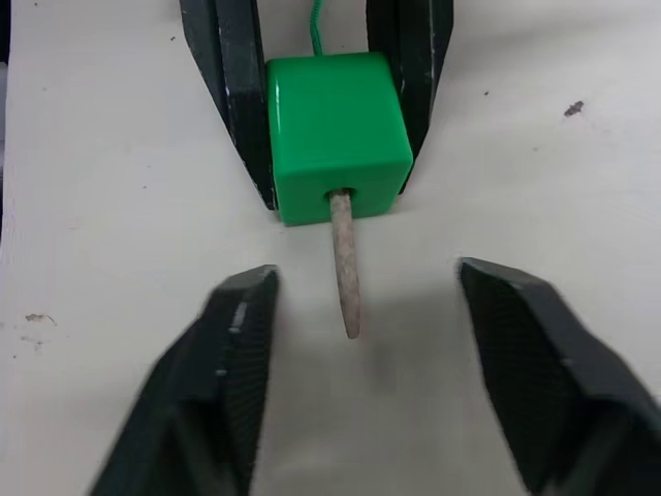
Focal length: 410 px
Set the gripper width for the green block near (338, 129): how wide is it? Tell me briefly.
It measures about 1.1 inches.

Guess how far the green block near (338, 129) is from the lens. Tell me briefly.
It's about 3.3 inches away.

